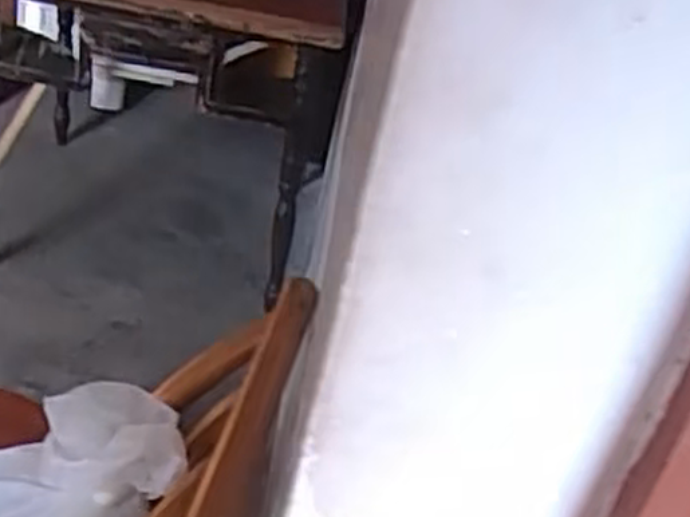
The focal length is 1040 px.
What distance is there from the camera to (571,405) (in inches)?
21.37

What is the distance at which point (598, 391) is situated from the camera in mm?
534

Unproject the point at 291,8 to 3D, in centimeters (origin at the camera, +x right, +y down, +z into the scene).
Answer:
(-10.5, -48.9, 208.4)

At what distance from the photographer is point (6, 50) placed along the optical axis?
76.47 inches

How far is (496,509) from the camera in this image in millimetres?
593

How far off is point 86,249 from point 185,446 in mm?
1315

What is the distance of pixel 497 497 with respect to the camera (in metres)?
0.589

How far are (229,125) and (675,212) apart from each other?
2.249m

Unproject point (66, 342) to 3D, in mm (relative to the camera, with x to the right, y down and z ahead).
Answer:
(-547, 166, 2041)

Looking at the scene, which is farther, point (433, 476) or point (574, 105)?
point (433, 476)

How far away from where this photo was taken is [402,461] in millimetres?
585

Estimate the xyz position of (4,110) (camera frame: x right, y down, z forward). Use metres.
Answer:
(-0.828, -0.358, 2.563)

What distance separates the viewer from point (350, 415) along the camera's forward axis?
0.570m

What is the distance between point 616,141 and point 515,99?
0.049 meters

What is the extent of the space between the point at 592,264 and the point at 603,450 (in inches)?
4.75

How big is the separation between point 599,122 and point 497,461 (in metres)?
0.207

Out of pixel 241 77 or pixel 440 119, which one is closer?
pixel 440 119

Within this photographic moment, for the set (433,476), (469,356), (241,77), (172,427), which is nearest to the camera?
(469,356)

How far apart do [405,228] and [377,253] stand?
0.064 feet

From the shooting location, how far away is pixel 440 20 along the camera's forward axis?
453 mm

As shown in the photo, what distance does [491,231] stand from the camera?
49.5 centimetres

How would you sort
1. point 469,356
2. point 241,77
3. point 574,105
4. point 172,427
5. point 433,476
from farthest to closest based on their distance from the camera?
point 241,77, point 172,427, point 433,476, point 469,356, point 574,105

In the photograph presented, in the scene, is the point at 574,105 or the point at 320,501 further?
the point at 320,501
